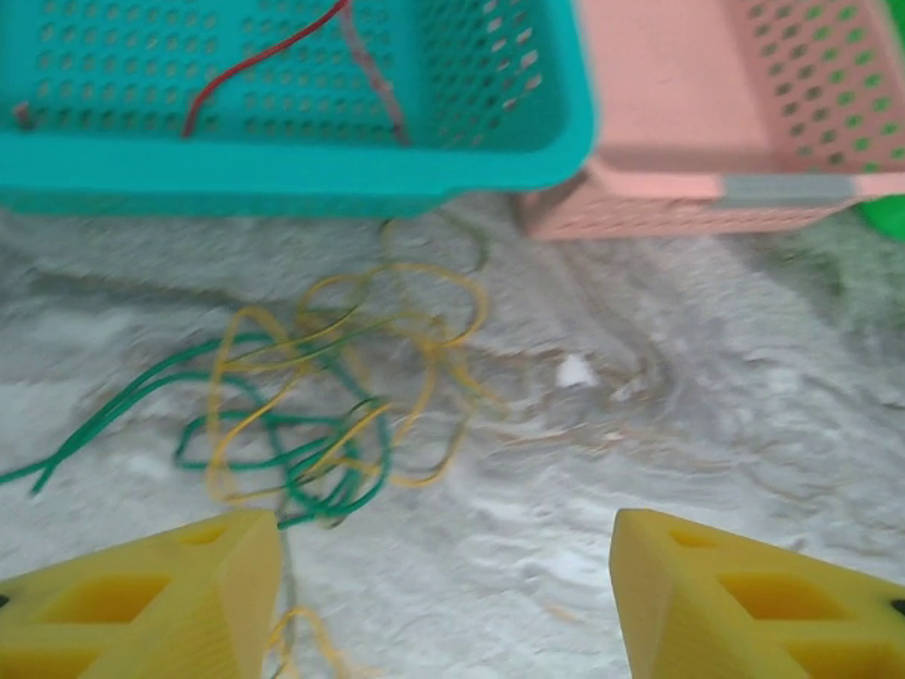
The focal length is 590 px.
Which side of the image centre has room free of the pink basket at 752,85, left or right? Left
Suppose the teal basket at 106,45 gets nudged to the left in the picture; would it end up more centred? No
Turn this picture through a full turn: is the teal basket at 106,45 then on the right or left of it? Left
